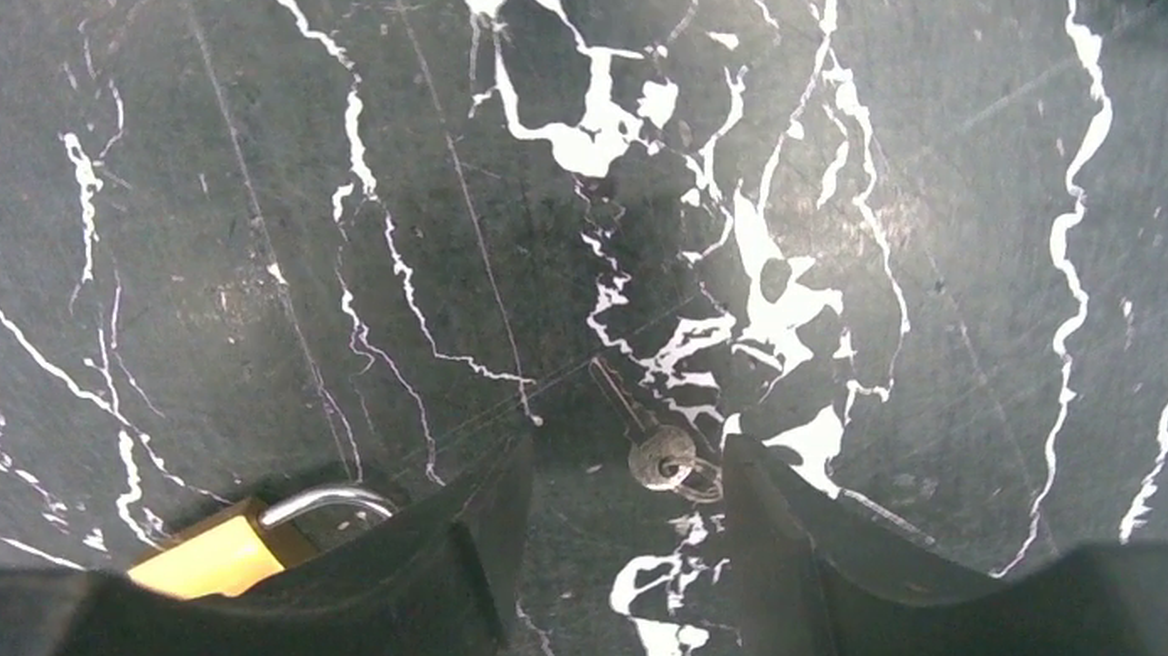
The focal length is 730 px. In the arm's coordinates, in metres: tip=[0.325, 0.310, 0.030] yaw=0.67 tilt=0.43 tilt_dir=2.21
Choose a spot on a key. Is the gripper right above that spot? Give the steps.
Key: at (663, 459)
Where the gripper would land: (598, 418)
Gap right in the picture ≈ 0.014 m
Gap up in the picture ≈ -0.011 m
Picture right, in the arm's axes = (cos(yaw), sin(yaw)) = (cos(0.67), sin(0.67)) = (0.784, 0.621)
Picture up, in the arm's axes = (-sin(yaw), cos(yaw)) = (-0.621, 0.784)
Move = gap right × picture right + gap up × picture up = 0.014 × (0.784, 0.621) + (-0.011) × (-0.621, 0.784) = (0.018, 0.000) m
New position = tip + move = (0.325, 0.310) + (0.018, 0.000) = (0.343, 0.310) m
Length of the move = √(0.018² + 0.000²) = 0.018 m
Lined up (within 0.02 m)? 0.018 < 0.02, so yes
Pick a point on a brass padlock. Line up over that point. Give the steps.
Brass padlock: at (240, 547)
Where the gripper would land: (598, 418)
Gap right in the picture ≈ -0.076 m
Gap up in the picture ≈ -0.022 m
Picture right, in the arm's axes = (cos(yaw), sin(yaw)) = (cos(0.67), sin(0.67)) = (0.784, 0.621)
Picture up, in the arm's axes = (-sin(yaw), cos(yaw)) = (-0.621, 0.784)
Move = gap right × picture right + gap up × picture up = -0.076 × (0.784, 0.621) + (-0.022) × (-0.621, 0.784) = (-0.046, -0.064) m
New position = tip + move = (0.325, 0.310) + (-0.046, -0.064) = (0.279, 0.246) m
Length of the move = √((-0.046)² + (-0.064)²) = 0.079 m
Already lined up (within 0.02 m)? 0.079 ≥ 0.02, so no
